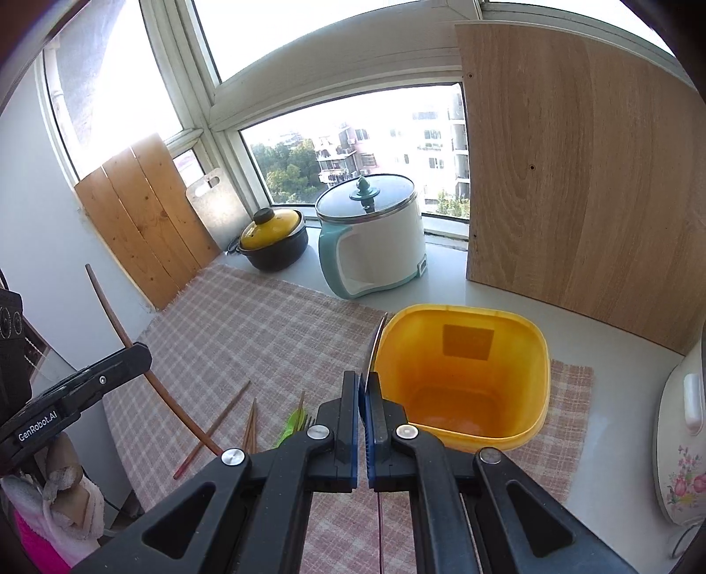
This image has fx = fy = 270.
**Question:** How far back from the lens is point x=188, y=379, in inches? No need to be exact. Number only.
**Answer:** 17

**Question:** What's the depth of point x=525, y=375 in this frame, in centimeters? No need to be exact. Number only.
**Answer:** 21

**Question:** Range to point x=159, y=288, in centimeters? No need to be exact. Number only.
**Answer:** 62

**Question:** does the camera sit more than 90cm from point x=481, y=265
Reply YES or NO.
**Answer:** NO.

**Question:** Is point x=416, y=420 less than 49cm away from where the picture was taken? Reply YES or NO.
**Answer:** YES.

